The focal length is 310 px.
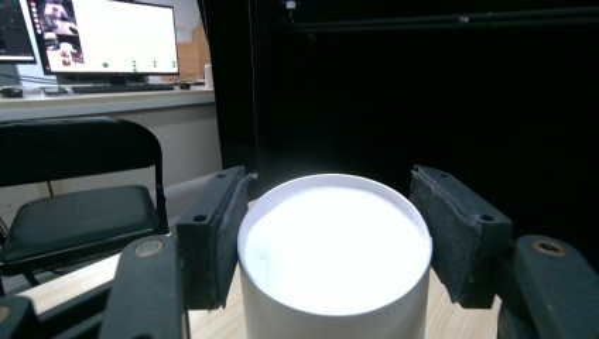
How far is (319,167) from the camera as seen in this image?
1.42m

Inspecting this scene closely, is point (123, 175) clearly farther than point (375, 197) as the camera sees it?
Yes

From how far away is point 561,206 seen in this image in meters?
0.84

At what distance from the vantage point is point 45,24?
4.399 feet

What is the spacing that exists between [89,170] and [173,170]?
0.80 metres

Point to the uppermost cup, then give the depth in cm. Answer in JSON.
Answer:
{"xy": [335, 250], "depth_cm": 8.2}

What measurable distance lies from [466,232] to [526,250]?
0.48 inches

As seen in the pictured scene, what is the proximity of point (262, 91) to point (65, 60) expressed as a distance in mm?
924

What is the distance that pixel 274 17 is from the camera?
137.5 centimetres

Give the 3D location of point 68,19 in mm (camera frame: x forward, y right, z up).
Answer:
(1376, -1047, 682)

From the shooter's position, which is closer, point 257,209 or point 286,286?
point 286,286

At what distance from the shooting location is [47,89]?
136.1 centimetres

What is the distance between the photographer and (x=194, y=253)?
7.1cm

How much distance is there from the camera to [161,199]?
102.2 cm

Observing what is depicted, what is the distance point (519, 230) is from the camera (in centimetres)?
91.7

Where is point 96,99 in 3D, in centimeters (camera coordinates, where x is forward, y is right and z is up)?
(129.9, -86.8, 30.0)

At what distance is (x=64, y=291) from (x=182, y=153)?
1339 millimetres

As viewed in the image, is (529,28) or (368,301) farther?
(529,28)
